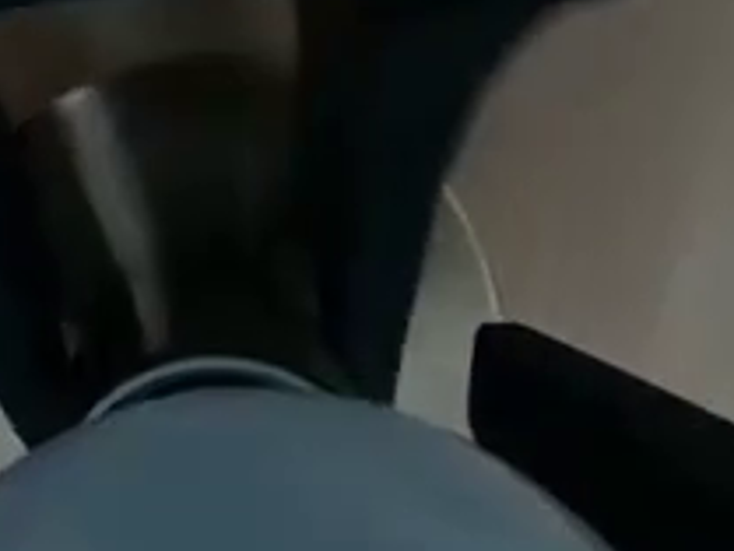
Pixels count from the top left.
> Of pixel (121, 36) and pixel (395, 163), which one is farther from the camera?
Pixel (121, 36)
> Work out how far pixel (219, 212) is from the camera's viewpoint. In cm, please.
16.9 cm
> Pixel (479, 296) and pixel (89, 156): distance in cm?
8.0 cm
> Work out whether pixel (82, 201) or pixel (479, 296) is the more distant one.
Pixel (479, 296)
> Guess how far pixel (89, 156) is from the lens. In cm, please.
17.3 cm
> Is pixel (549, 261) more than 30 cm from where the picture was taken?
No
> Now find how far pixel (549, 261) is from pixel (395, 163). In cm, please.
7.1 cm
